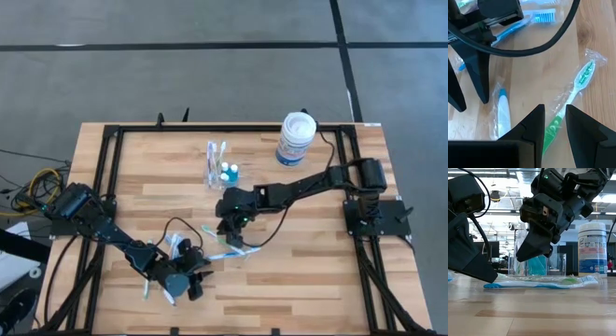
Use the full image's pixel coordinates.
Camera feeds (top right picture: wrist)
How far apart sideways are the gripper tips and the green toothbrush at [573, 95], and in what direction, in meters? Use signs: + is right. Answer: +0.023
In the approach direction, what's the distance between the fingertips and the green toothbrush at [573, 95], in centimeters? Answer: 4.9
